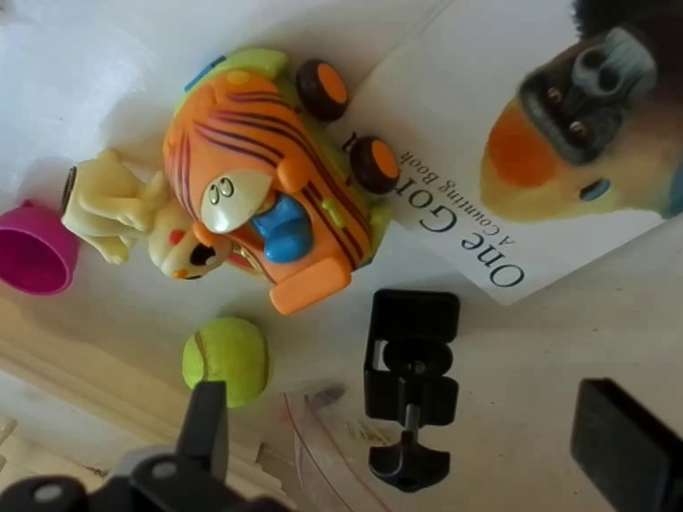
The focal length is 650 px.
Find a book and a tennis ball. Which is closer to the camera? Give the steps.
Book: pixel (597, 152), depth ≈ 30.3 cm
Tennis ball: pixel (230, 361), depth ≈ 41.9 cm
Comparison: 30.3 < 41.9
Closer to the camera: book
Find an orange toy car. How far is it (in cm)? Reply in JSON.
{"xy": [260, 162], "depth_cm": 28.2}
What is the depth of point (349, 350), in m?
0.468
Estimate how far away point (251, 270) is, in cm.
41.3
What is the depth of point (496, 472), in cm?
56.3
